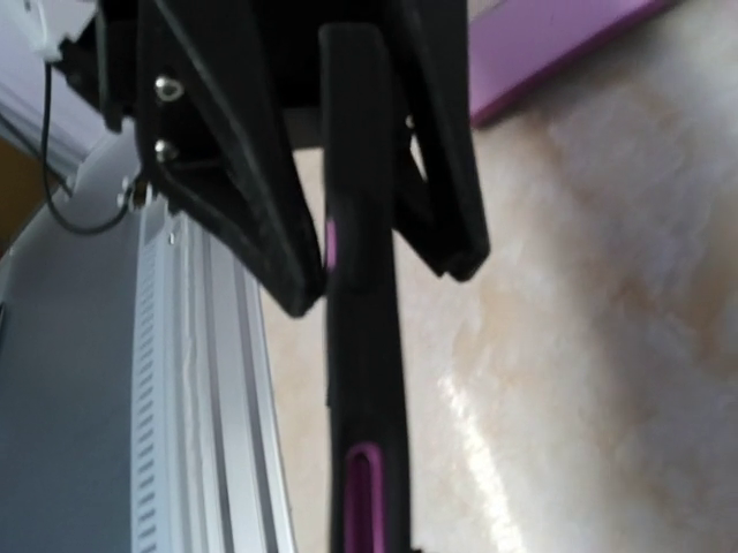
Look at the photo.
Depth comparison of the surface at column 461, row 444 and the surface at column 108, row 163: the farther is the surface at column 108, row 163.
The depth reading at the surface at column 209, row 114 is 11.6 cm.
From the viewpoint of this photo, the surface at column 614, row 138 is 24.4 cm away.
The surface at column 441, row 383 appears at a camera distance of 24.7 cm.
